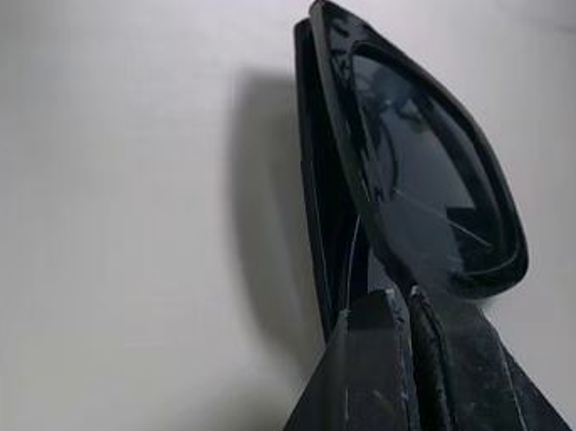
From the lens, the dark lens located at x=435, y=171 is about 12.6 centimeters away.
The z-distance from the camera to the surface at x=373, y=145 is 11.9 centimeters.
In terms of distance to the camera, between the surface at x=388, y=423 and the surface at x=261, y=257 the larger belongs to the surface at x=261, y=257.
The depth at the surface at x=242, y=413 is 10.4 centimeters.
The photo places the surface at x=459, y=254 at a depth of 11.6 centimeters.
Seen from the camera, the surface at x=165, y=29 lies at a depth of 14.3 centimeters.
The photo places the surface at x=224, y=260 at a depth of 11.8 centimeters.
